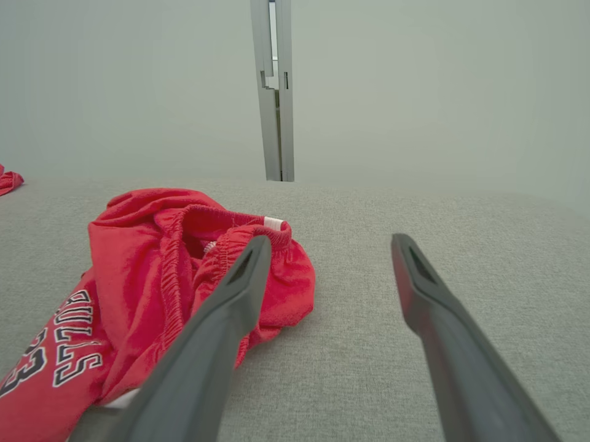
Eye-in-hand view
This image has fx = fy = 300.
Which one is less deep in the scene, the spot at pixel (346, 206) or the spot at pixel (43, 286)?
the spot at pixel (43, 286)

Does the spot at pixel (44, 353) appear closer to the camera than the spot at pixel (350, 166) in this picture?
yes

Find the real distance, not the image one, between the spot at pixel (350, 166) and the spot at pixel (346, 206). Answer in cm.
around 39.3 cm

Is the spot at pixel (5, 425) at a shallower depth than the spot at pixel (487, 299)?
yes

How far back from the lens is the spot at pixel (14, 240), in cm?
around 34.8 cm

